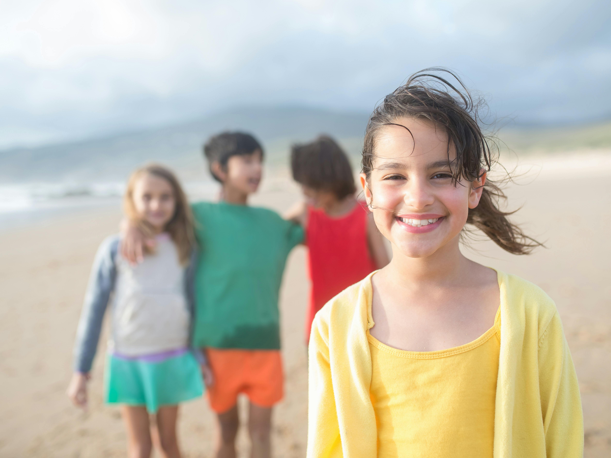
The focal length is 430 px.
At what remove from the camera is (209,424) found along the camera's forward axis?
3.55 metres

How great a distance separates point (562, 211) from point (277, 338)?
10.1m

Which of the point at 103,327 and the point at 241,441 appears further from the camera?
the point at 103,327

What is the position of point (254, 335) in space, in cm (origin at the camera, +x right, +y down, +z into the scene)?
(-29, 61, 246)

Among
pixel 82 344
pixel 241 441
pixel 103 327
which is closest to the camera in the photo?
pixel 82 344

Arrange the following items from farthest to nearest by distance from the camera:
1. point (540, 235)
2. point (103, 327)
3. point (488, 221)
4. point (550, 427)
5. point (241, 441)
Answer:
point (540, 235) → point (103, 327) → point (241, 441) → point (488, 221) → point (550, 427)

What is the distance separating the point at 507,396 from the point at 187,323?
1.86 m

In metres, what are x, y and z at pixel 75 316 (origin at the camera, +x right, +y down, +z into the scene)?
(-3.25, 1.23, 6.15)

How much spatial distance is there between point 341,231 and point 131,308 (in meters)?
1.27

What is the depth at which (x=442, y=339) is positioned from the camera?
4.02ft

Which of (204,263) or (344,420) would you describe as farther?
(204,263)

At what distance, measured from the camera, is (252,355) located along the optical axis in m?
2.52

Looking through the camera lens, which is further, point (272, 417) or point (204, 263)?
point (272, 417)

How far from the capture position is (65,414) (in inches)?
152

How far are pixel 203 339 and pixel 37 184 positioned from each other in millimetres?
50104

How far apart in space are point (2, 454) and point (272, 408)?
2191 millimetres

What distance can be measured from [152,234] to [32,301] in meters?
5.32

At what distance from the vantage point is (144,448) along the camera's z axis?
2.40m

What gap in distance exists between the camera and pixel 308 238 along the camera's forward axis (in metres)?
2.70

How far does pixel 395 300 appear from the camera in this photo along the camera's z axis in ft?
4.36

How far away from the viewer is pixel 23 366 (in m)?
4.75

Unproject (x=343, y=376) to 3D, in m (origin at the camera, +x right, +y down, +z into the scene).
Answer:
(0.11, 0.43, 1.25)

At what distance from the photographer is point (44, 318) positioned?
607cm
